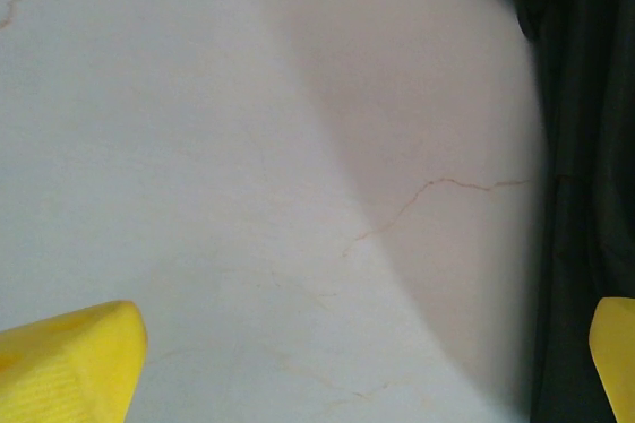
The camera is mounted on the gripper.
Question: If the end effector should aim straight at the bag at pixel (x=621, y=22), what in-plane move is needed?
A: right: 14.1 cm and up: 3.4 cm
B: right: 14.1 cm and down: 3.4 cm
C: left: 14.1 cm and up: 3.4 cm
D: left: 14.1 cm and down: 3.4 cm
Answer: A

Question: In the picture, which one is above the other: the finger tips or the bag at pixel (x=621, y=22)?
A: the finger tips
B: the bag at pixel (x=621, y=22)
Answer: B

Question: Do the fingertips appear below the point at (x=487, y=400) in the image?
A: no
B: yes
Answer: A

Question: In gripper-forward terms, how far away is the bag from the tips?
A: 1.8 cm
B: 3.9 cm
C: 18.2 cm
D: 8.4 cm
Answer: C

